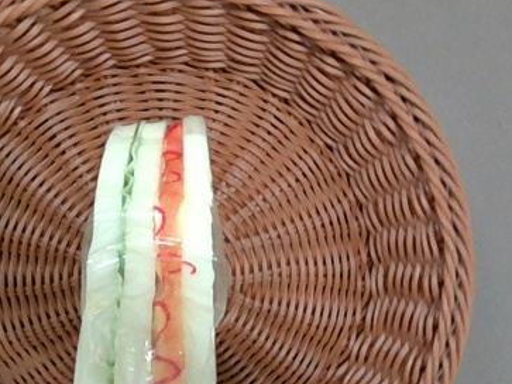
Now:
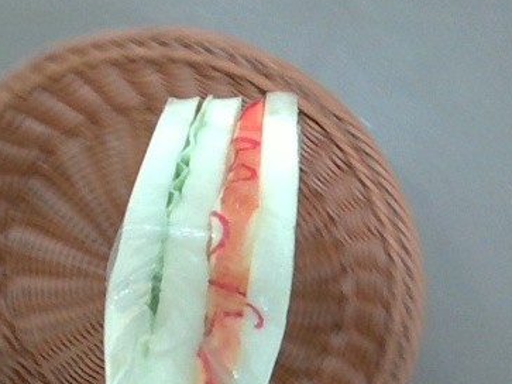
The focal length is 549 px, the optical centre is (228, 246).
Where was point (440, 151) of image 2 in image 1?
[472, 138]
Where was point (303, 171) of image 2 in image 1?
[332, 148]
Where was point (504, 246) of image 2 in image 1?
out of view
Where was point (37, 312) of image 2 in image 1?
out of view
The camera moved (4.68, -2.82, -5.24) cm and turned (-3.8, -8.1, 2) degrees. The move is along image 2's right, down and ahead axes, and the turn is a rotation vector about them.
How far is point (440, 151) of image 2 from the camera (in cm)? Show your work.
Match in image 1: (472, 138)
Lens distortion: small
With the camera's turn undone = (472, 138) rotated by (3.8, 8.1, -2) degrees = (572, 79)
Shift in x = 572 - 440 = 132 px
Pixels from centre = 572 - 228 = 344 px
Depth = (focal length * move right - pixels from centre * move ahead) / shift = (549 * 4.68 - 344 * (-5.24)) / 132 = (2569.32 - (-1802.56)) / 132 = 4371.88 / 132 = 33.1 cm
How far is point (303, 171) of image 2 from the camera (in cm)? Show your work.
Match in image 1: (332, 148)
Lens distortion: small
With the camera's turn undone = (332, 148) rotated by (3.8, 8.1, -2) degrees = (413, 100)
Shift in x = 413 - 303 = 110 px
Pixels from centre = 413 - 228 = 185 px
Depth = (focal length * move right - pixels from centre * move ahead) / shift = (549 * 4.68 - 185 * (-5.24)) / 110 = (2569.32 - (-969.4)) / 110 = 3538.72 / 110 = 32.2 cm
